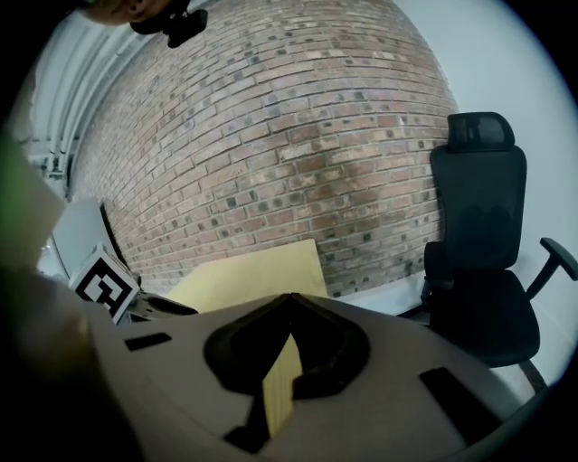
- the spot at pixel (x=289, y=347) depth from viewpoint: 17.9 cm.
- the spot at pixel (x=165, y=267) farther than the spot at pixel (x=286, y=215) by: 17.4 cm.
- the spot at pixel (x=289, y=347) ↔ the spot at pixel (x=267, y=232) distance: 45.5 cm.
